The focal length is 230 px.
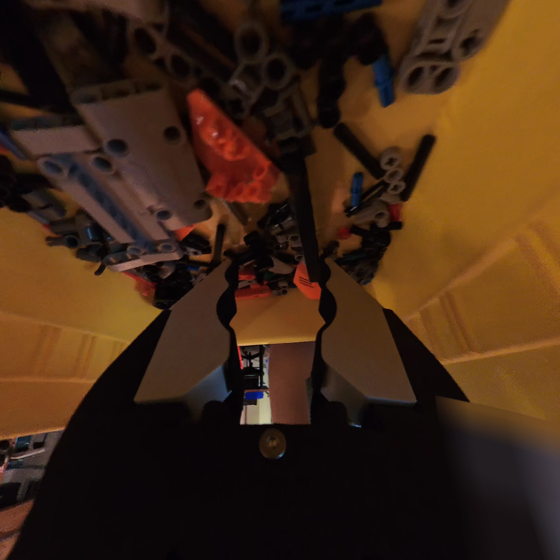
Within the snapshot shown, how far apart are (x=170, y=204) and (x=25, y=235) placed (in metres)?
0.081

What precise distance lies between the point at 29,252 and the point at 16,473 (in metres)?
7.516

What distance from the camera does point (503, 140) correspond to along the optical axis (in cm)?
6.2

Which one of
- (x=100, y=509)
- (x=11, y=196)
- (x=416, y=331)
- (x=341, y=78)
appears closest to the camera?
(x=100, y=509)

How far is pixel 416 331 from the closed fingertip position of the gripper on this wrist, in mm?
92

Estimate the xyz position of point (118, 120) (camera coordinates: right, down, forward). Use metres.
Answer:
(-0.043, -0.043, 0.063)

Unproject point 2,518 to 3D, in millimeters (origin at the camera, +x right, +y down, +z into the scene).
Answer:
(-4808, 4126, 4066)

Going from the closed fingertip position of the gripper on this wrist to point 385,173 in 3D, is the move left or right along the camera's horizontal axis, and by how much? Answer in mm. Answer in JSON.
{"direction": "right", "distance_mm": 45}

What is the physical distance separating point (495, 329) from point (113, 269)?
0.174 m

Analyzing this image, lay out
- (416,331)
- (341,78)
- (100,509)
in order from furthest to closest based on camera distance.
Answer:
(416,331)
(341,78)
(100,509)

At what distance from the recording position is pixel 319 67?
0.067 m

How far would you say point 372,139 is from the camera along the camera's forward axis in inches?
3.50

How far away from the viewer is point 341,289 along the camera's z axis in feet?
0.339

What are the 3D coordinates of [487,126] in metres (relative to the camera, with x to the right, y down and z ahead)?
(0.058, -0.043, 0.065)

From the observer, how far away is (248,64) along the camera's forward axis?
0.061 meters

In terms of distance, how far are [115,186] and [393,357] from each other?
113 millimetres

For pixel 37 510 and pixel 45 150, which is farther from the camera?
pixel 45 150

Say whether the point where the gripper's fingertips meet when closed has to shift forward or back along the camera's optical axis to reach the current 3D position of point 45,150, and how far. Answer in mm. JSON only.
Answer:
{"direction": "back", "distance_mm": 81}

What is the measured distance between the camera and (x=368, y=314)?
0.090 meters

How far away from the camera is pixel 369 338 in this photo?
0.261 ft

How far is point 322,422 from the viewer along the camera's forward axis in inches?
2.26

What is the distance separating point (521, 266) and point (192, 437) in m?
0.093

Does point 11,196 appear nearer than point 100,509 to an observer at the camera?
No

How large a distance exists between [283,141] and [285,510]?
9.8cm

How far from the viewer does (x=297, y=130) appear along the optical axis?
0.254ft

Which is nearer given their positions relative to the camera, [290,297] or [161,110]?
[161,110]

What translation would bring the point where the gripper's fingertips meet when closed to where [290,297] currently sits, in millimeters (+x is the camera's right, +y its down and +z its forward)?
(10, 30, 50)
